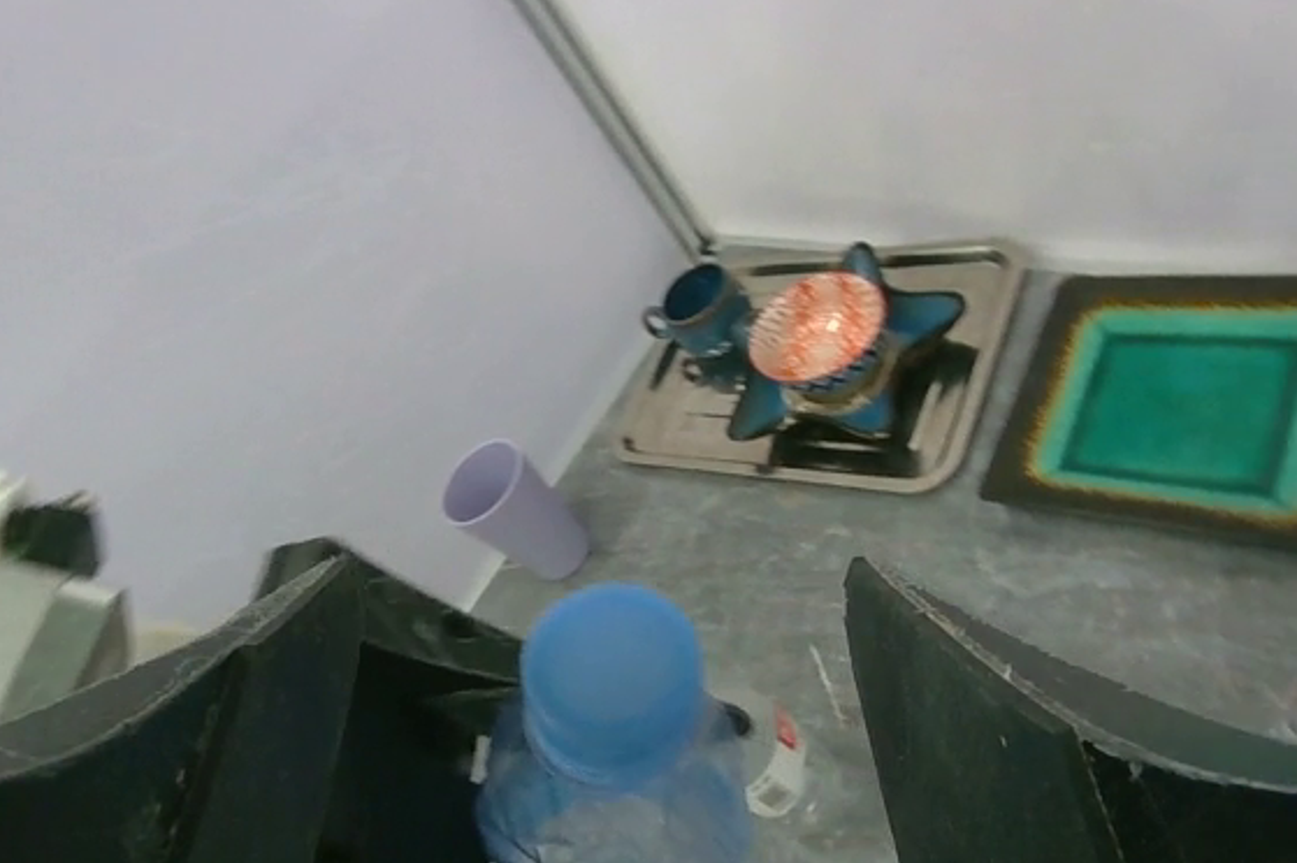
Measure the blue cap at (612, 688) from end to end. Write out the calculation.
True size ~ 3.7 cm
Edges: (606, 583), (619, 787)
Size in pixels = sqrt((619 - 606)**2 + (787 - 583)**2) = 204 px
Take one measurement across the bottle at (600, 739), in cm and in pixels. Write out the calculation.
True size ~ 5.9 cm
Edges: (497, 725), (741, 760)
Size in pixels = sqrt((741 - 497)**2 + (760 - 725)**2) = 246 px
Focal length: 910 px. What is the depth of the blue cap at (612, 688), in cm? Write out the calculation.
Depth = focal length * true size / size in pixels = 910 * 3.7 / 204 = 16.5 cm
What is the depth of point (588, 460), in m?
0.921
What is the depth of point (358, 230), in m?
0.807
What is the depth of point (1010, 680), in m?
0.092
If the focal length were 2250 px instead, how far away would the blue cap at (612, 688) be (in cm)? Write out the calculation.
Depth = focal length * true size / size in pixels = 2250 * 3.7 / 204 = 40.8 cm
